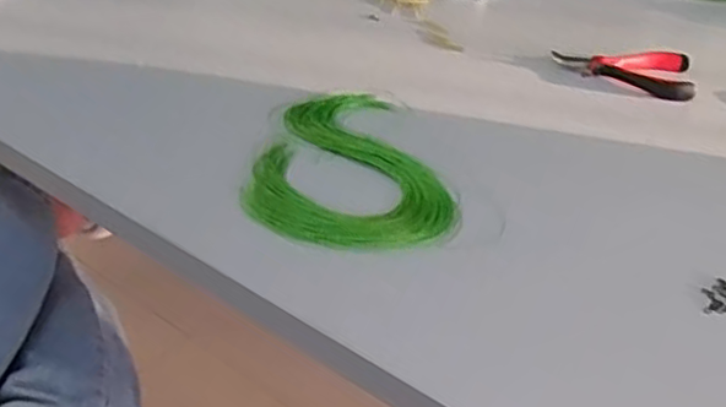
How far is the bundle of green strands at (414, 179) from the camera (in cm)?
51.5
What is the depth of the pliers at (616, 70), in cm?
65.9
